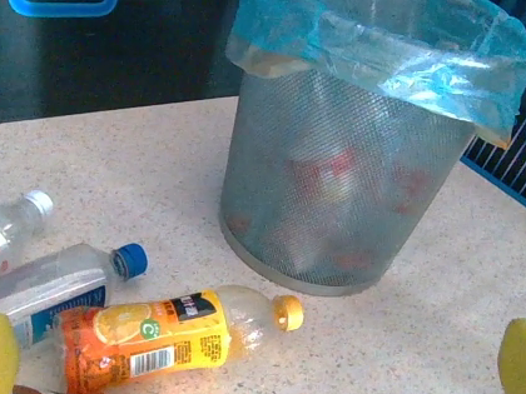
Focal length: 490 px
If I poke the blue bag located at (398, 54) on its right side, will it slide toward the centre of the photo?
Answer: yes
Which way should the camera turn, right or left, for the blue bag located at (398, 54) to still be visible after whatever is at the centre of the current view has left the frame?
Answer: right
